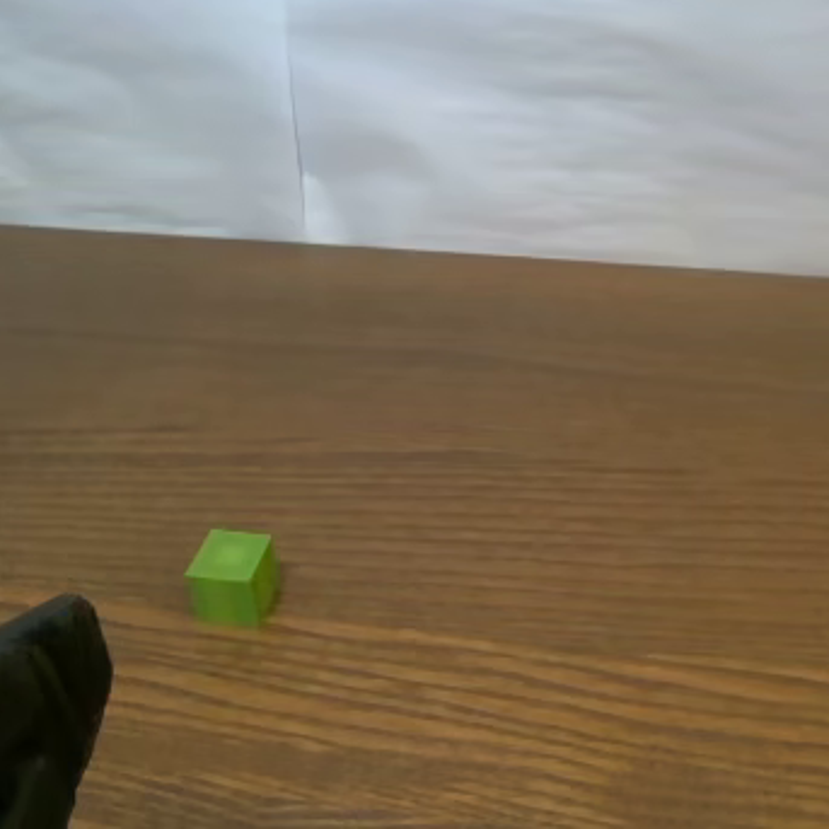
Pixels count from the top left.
hand lateral shift for the green cube	4 in to the left
camera-to-green cube distance	12 in
